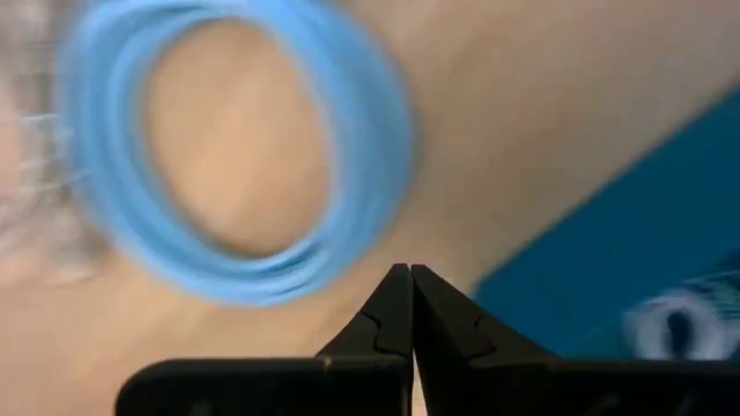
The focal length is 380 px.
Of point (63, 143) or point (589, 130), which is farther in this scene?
point (63, 143)

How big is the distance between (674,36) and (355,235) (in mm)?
132

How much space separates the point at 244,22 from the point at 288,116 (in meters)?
0.040

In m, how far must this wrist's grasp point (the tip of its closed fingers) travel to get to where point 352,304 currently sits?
0.087

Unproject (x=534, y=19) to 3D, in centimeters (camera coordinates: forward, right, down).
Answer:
(12.7, 5.5, -6.6)

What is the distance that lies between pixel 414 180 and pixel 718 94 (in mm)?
107

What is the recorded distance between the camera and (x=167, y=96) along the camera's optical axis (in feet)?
0.550

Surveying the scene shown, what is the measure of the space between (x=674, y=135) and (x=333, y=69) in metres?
0.126

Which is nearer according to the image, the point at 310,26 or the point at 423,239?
the point at 310,26

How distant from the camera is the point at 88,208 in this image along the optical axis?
203 mm

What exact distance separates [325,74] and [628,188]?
4.83 inches

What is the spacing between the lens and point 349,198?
163mm

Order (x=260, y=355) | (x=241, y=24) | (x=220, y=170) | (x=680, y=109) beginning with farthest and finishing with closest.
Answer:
(x=260, y=355) > (x=220, y=170) > (x=241, y=24) > (x=680, y=109)

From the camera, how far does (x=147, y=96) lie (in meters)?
0.170

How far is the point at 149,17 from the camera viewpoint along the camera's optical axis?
144 millimetres

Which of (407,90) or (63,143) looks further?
(63,143)

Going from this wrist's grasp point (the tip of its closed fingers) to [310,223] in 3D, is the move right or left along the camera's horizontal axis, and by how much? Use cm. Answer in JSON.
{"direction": "left", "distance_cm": 3.9}

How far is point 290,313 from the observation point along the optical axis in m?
0.200

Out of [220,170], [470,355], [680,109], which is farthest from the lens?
[220,170]

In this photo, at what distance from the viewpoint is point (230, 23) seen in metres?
0.149

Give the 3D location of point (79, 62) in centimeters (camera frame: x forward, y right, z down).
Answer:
(16.5, -13.1, -6.7)

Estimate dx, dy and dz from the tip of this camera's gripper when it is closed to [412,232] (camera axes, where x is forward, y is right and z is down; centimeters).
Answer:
(5.7, 0.7, -1.0)

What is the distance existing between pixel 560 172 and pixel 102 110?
0.199 metres

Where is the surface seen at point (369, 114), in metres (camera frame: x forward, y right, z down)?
(0.149, -0.001, -0.039)

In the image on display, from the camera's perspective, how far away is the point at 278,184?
172mm

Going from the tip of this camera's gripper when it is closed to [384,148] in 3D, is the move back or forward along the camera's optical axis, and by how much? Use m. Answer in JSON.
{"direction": "forward", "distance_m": 0.043}

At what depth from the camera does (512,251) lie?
160 millimetres
